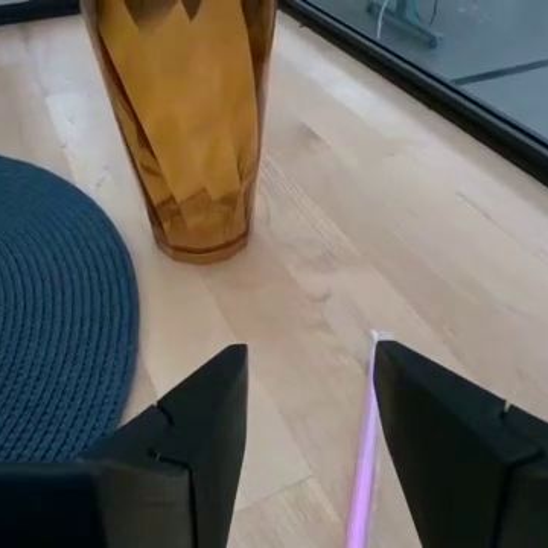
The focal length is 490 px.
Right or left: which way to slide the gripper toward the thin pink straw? right
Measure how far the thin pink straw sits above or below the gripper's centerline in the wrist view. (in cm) 10 cm down
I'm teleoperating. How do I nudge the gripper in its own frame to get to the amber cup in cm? 4 cm to the left; 7 cm up; 12 cm forward
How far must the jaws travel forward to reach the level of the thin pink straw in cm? around 5 cm
